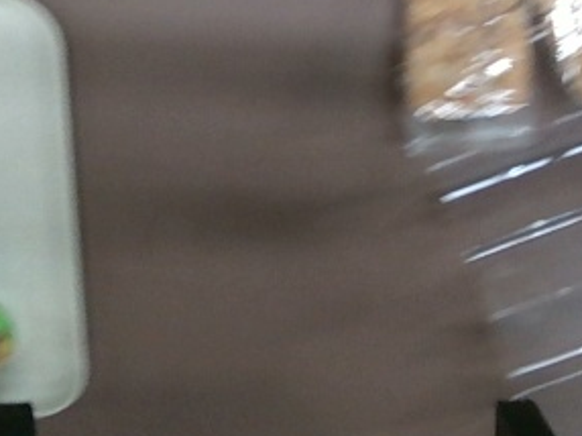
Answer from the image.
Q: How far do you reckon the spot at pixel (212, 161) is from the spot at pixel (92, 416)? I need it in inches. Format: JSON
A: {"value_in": 7.6}
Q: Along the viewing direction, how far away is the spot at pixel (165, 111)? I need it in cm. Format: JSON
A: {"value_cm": 45.7}
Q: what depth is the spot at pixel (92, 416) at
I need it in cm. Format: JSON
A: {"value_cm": 53.1}
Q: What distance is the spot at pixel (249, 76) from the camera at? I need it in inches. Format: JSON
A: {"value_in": 17.7}
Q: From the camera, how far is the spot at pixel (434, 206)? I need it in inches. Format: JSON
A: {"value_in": 18.8}
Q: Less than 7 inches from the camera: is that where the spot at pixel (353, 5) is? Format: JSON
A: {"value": false}
